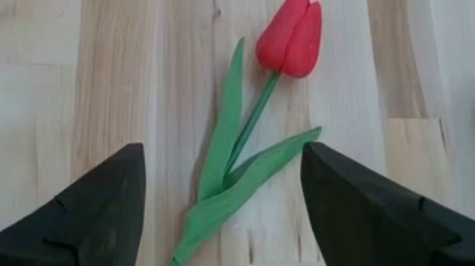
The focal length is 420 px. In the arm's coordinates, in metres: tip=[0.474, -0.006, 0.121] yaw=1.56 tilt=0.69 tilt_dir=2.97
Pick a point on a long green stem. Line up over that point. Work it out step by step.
Long green stem: pixel (255, 116)
Going straight down, the gripper lands at: (176, 196)
Offset right in the picture ≈ 0.044 m
Offset up in the picture ≈ 0.042 m
Picture right, in the arm's axes = (cos(yaw), sin(yaw)) = (cos(1.56), sin(1.56)) = (0.011, 1.000)
Picture up, in the arm's axes = (-sin(yaw), cos(yaw)) = (-1.000, 0.011)
Move = offset right × picture right + offset up × picture up = 0.044 × (0.011, 1.000) + 0.042 × (-1.000, 0.011) = (-0.042, 0.044) m
New position = tip + move = (0.474, -0.006) + (-0.042, 0.044) = (0.432, 0.038) m
Distance to move = √((-0.042)² + 0.044²) = 0.061 m
Already lined up (within 0.02 m)? 0.061 ≥ 0.02, so no
